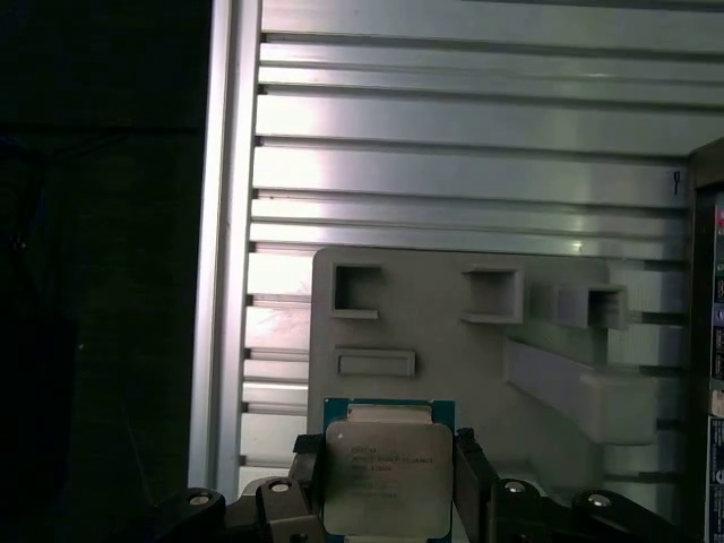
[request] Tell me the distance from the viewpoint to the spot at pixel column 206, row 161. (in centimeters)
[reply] That's 33.6 cm.
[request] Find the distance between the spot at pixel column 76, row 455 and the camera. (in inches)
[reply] It's 45.7 in away.
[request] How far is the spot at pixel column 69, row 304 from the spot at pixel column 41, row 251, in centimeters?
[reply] Approximately 16.2 cm.
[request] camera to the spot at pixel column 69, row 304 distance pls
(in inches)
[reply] About 46.2 in from the camera.
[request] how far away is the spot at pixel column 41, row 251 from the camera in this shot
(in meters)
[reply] Maybe 1.179 m.
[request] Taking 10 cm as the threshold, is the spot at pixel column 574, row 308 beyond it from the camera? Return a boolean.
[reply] true
